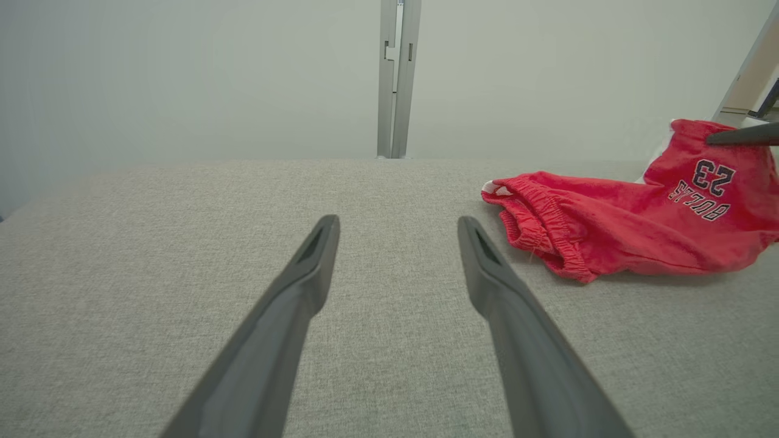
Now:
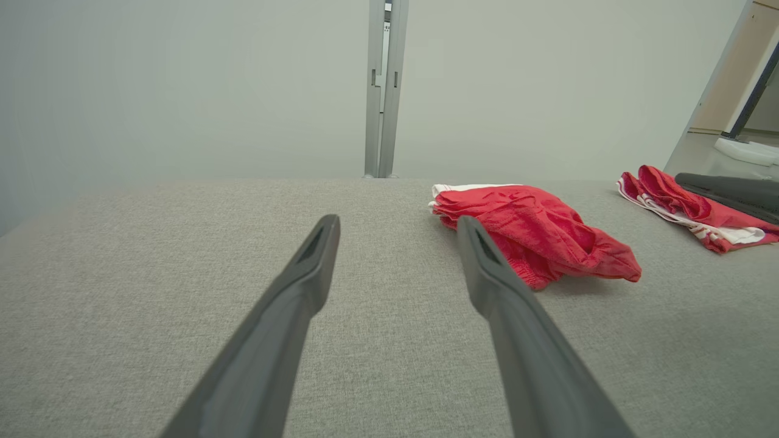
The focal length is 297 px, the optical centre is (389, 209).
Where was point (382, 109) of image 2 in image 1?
[395, 88]
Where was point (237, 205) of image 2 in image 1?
[243, 188]
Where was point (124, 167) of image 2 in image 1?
[130, 150]
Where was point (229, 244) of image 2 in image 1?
[234, 231]
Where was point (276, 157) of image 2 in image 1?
[285, 138]
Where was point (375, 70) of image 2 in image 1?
[388, 42]
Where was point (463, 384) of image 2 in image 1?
[501, 396]
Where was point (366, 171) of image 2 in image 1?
[379, 153]
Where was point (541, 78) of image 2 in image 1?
[568, 50]
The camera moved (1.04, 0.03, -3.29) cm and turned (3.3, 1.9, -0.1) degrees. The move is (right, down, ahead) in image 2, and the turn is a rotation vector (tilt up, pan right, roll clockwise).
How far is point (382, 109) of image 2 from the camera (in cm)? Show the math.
In image 1: (395, 88)
Lens distortion: small
Without the rotation = (395, 88) rotated by (-3.3, -1.9, 0.1) degrees = (385, 108)
Shift in x = 385 - 382 = 3 px, too small to triangulate
Estimated depth ~ 73.2 cm
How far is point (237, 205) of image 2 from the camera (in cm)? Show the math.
In image 1: (243, 188)
Lens distortion: small
Without the rotation = (243, 188) rotated by (-3.3, -1.9, 0.1) degrees = (231, 205)
Shift in x = 231 - 237 = -6 px, too small to triangulate
Estimated depth ~ 37.4 cm
